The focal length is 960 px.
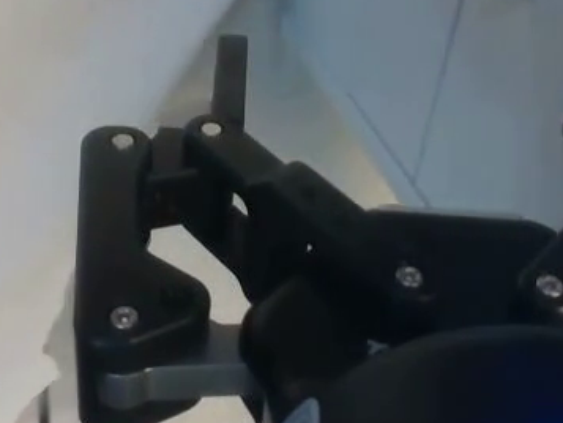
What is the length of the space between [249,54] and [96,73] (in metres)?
0.095

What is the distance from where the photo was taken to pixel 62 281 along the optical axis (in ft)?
2.105

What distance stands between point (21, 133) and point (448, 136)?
0.264 metres

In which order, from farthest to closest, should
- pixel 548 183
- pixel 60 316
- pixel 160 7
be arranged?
pixel 60 316 → pixel 160 7 → pixel 548 183

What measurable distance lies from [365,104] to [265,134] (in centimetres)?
14.9

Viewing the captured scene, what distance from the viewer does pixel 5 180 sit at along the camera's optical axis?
57.4 centimetres

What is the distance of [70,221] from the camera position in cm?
60.9

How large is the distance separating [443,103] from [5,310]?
1.177ft

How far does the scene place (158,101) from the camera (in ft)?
1.805

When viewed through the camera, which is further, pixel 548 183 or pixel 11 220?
pixel 11 220

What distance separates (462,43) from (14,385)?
0.441 m

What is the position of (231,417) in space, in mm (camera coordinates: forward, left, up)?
(839, 44, -180)

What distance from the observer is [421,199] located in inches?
17.73

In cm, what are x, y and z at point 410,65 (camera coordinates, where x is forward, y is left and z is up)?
(43.6, -5.9, 6.6)

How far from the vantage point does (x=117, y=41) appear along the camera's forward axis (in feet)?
1.751

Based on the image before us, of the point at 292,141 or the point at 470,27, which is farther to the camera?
the point at 292,141

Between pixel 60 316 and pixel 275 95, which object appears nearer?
pixel 275 95

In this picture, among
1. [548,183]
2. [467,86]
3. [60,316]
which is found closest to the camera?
[548,183]

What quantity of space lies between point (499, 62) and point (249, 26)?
0.229 meters

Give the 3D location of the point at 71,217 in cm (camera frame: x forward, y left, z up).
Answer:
(60.7, 13.3, -0.3)

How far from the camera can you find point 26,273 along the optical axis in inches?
24.63

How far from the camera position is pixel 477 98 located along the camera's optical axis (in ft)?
1.277

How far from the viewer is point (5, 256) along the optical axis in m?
0.611
